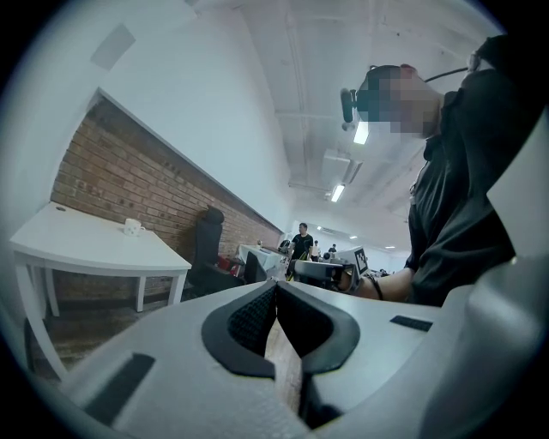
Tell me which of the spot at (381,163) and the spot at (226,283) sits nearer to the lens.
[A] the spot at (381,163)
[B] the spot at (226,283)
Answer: [B]
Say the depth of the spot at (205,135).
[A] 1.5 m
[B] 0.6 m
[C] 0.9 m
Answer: [C]
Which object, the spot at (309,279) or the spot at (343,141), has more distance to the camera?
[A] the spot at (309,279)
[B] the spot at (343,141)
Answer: [B]
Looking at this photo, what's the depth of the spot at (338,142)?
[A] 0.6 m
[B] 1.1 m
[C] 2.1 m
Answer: [C]
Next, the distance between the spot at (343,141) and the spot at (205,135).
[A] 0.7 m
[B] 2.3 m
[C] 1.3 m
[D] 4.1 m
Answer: [B]
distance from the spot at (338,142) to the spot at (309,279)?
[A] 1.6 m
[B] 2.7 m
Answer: [B]
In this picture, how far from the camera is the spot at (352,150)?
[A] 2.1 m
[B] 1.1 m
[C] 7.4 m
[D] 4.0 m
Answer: [A]
